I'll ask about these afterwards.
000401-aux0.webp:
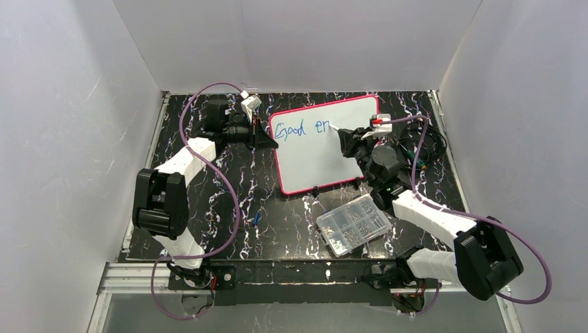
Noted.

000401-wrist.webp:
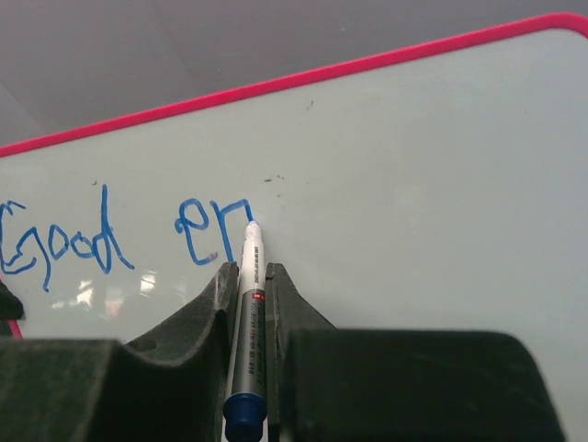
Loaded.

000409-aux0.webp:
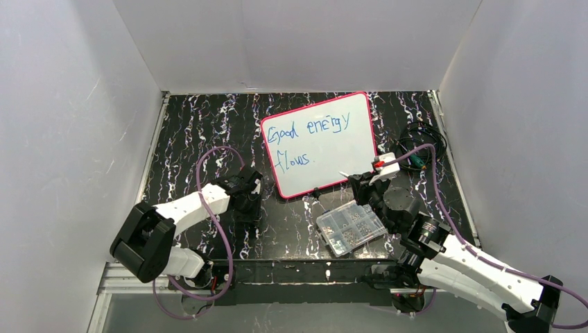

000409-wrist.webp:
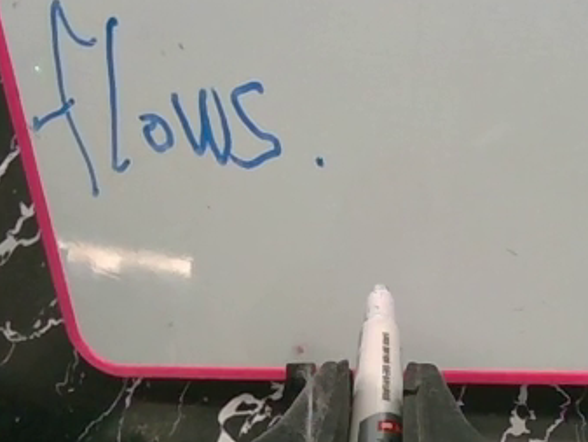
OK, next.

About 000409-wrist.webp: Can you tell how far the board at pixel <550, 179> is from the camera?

28.4 cm.

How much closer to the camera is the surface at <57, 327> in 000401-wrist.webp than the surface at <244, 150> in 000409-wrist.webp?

7.7 cm.

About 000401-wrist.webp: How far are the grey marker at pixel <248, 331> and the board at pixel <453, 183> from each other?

12.0 cm.

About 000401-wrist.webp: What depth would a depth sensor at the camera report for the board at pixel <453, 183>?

18.2 cm.

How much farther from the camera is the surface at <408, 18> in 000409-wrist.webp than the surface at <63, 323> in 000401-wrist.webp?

4.1 cm.

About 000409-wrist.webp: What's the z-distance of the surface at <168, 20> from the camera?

32.0 cm.

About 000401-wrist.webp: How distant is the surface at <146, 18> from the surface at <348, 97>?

49.0 cm.

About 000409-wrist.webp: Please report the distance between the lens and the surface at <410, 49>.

28.9 cm.

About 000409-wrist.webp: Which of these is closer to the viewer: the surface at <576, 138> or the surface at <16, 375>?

The surface at <576, 138>.

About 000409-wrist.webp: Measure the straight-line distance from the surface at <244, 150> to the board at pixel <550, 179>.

12.5 cm.

